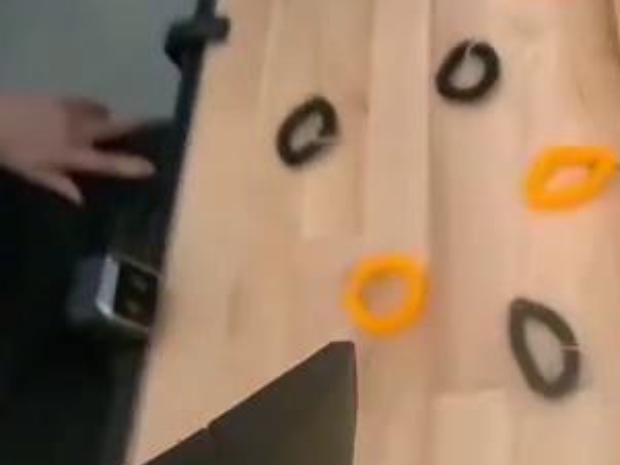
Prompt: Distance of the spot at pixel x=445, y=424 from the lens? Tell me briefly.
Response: Relative to the camera, the spot at pixel x=445, y=424 sits at a depth of 370 millimetres.

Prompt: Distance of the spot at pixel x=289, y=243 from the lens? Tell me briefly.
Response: Relative to the camera, the spot at pixel x=289, y=243 sits at a depth of 473 millimetres.

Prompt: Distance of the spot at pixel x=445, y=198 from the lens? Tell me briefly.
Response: Relative to the camera, the spot at pixel x=445, y=198 sits at a depth of 437 millimetres.

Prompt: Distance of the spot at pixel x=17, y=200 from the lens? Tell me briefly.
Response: Relative to the camera, the spot at pixel x=17, y=200 sits at a depth of 605 millimetres.

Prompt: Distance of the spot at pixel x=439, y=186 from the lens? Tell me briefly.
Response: Relative to the camera, the spot at pixel x=439, y=186 sits at a depth of 444 millimetres.

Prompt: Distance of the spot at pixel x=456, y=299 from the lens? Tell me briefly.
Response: Relative to the camera, the spot at pixel x=456, y=299 sits at a depth of 402 millimetres.

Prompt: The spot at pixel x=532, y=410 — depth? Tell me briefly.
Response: Seen from the camera, the spot at pixel x=532, y=410 lies at a depth of 354 millimetres.

